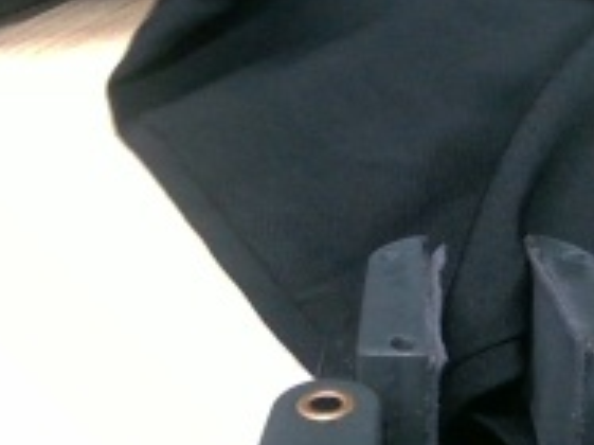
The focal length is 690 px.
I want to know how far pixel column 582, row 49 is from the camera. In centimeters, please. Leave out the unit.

13

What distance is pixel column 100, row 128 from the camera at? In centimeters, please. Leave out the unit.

15

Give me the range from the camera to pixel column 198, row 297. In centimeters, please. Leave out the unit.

13

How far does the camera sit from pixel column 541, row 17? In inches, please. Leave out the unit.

6

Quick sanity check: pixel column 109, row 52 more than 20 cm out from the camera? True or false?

False

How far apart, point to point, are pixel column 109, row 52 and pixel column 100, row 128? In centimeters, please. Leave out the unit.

2

